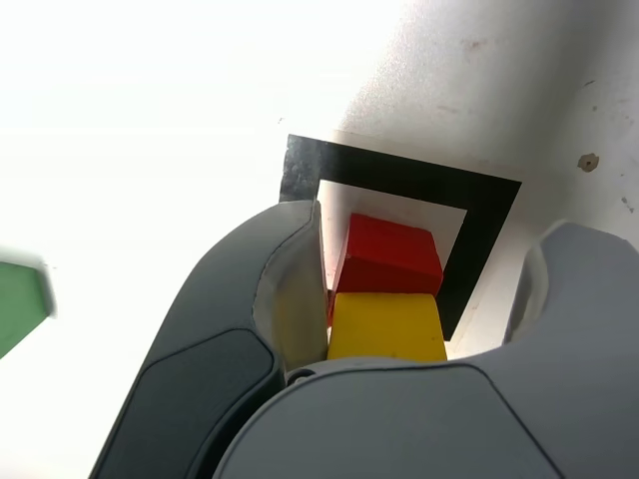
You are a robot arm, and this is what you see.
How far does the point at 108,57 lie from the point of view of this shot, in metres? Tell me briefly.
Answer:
The distance between the lens and the point at 108,57 is 0.169 m.
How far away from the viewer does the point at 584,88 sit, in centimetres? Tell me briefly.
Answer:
The z-distance from the camera to the point at 584,88 is 15.0 cm.
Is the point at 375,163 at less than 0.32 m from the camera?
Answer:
yes
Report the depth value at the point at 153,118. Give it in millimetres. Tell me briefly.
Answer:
The point at 153,118 sits 179 mm from the camera.
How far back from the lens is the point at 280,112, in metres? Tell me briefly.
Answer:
The point at 280,112 lies at roughly 0.170 m from the camera.
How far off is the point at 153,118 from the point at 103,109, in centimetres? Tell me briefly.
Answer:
Straight-line distance, the point at 103,109 to the point at 153,118: 2.5 cm.
